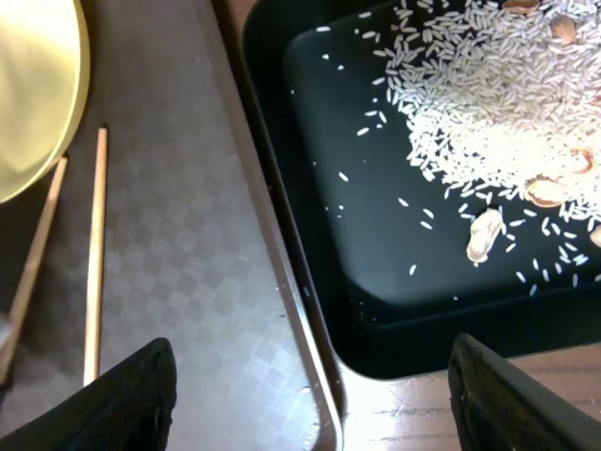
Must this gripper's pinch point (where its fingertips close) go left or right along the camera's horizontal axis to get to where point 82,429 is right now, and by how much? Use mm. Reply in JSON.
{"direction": "left", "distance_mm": 32}

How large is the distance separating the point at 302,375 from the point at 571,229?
0.547ft

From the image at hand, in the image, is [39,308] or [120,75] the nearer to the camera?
[120,75]

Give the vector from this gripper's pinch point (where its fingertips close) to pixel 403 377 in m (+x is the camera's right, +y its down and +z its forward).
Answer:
(0.048, 0.037, 0.094)

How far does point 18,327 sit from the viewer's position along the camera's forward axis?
0.278m

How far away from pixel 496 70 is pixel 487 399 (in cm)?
17.2

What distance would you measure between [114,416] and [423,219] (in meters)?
0.180

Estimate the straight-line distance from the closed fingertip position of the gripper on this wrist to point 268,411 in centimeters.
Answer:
17.8

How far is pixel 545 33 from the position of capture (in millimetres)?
189

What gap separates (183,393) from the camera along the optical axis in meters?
0.262

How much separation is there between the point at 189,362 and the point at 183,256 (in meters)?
0.069

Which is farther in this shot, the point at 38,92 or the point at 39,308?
the point at 39,308

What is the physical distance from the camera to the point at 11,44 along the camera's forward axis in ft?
0.794

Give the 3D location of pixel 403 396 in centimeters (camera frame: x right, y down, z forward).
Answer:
(6.0, 10.0, 23.6)

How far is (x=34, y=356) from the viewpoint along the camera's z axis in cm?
28.0

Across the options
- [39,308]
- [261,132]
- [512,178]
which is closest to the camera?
[512,178]

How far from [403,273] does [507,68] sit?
0.377 feet

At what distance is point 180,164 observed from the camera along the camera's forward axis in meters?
0.236

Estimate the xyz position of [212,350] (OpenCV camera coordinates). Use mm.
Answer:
(-55, 77, 253)

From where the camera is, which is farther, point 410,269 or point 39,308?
point 39,308

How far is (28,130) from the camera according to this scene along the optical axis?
0.817 feet

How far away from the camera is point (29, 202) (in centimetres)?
26.0

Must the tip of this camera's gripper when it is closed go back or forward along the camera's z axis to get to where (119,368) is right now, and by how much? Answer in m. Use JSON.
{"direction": "back", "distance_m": 0.018}

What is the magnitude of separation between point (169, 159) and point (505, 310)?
0.667 ft

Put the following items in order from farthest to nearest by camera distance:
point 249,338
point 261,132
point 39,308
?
point 39,308 > point 249,338 > point 261,132

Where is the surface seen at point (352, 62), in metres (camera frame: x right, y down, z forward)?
(0.027, -0.085, 0.209)

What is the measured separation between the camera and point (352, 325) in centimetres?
22.7
